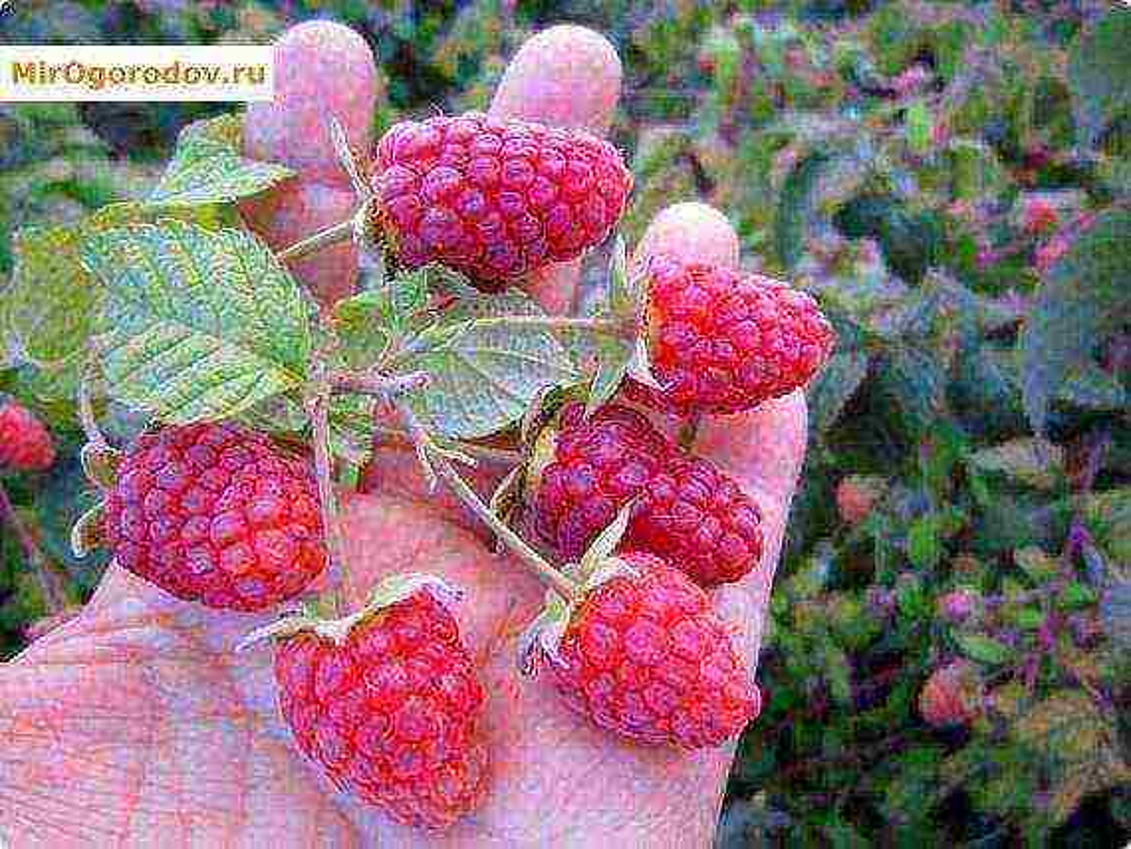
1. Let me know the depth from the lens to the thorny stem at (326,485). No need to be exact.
37 cm
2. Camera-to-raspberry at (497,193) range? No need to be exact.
39 cm
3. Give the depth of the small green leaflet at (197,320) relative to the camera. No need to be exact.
37 cm
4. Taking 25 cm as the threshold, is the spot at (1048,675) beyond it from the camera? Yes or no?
yes
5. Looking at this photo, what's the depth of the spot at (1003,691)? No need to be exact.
47 cm
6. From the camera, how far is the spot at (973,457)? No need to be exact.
48 cm
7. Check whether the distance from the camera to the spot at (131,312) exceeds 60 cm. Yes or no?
no
